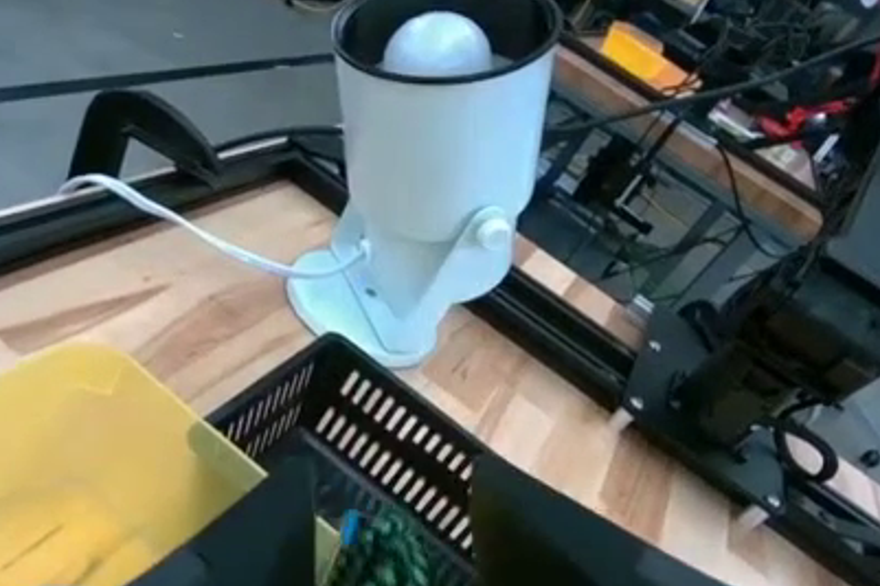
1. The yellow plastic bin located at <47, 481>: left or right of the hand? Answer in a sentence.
With respect to the fingers, the yellow plastic bin located at <47, 481> is located on the left.
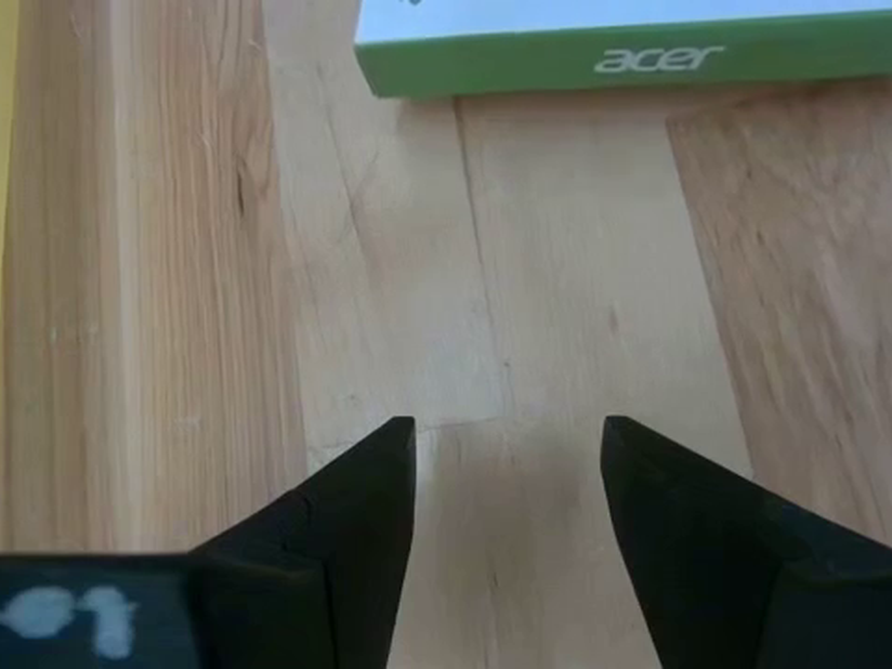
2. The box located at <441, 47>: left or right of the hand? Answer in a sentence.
With respect to the fingers, the box located at <441, 47> is located on the left.
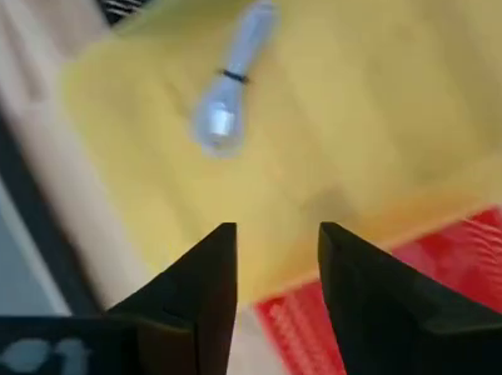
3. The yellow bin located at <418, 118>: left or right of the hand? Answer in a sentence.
With respect to the fingers, the yellow bin located at <418, 118> is located on the right.
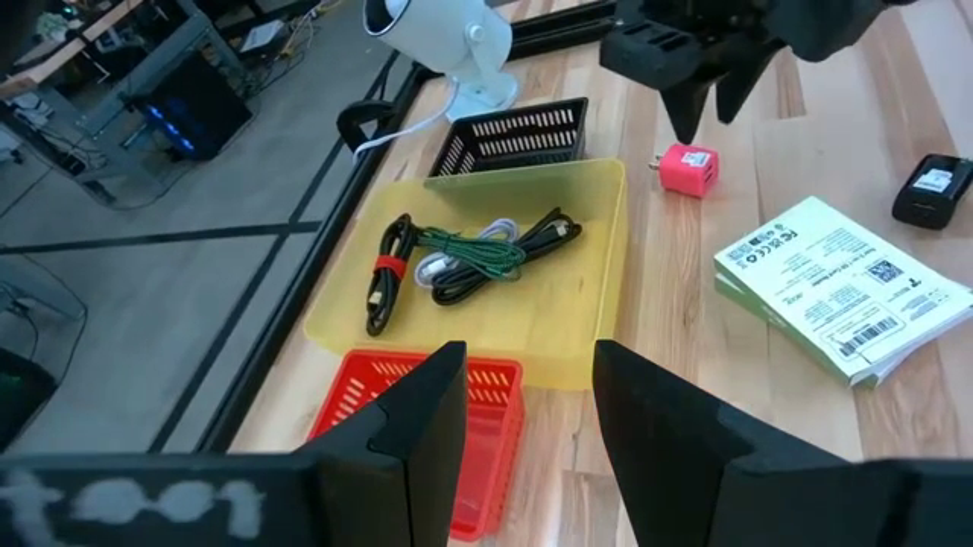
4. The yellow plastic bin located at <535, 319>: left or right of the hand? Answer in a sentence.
With respect to the fingers, the yellow plastic bin located at <535, 319> is located on the right.
